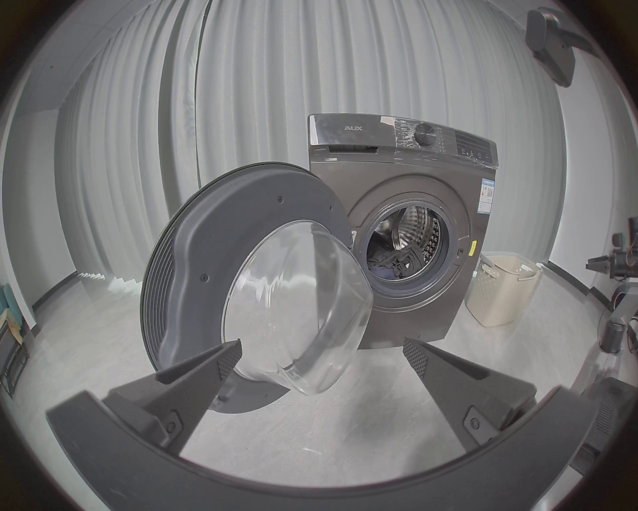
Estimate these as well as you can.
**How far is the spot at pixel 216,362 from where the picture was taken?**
7 centimeters

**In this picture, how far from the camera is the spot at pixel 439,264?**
52 centimeters

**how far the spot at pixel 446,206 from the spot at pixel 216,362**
59 centimeters

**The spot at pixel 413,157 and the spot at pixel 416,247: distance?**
37 centimeters

